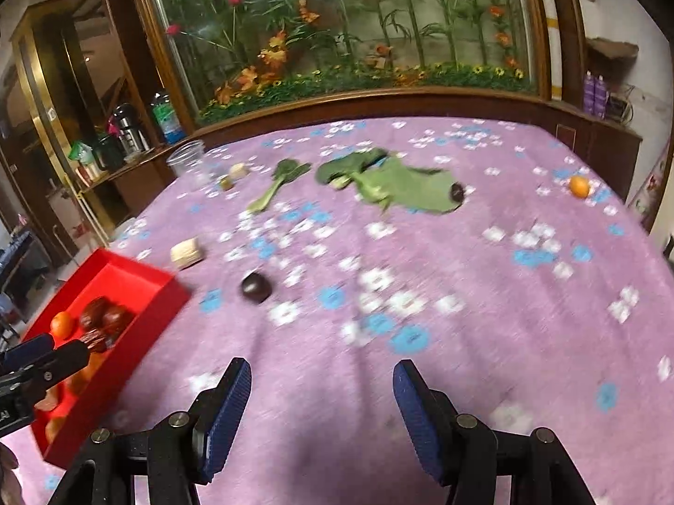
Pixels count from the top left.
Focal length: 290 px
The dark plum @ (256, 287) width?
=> about 3 centimetres
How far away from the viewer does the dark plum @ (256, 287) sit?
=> about 23 centimetres
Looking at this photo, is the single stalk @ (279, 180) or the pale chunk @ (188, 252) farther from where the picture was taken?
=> the single stalk
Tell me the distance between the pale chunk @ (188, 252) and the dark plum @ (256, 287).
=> about 12 centimetres
